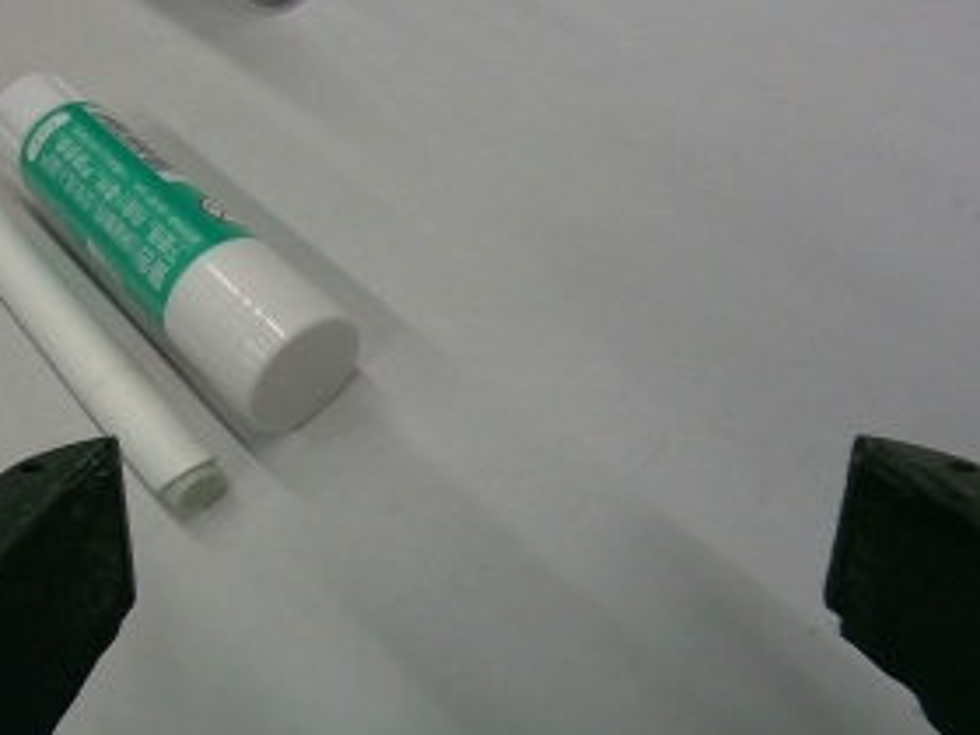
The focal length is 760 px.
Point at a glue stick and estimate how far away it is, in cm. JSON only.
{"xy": [222, 302], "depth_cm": 13.0}
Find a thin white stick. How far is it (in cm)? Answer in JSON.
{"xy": [169, 456], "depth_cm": 13.4}
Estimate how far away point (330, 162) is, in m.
0.174
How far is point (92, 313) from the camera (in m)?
0.163
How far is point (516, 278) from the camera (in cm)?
15.4
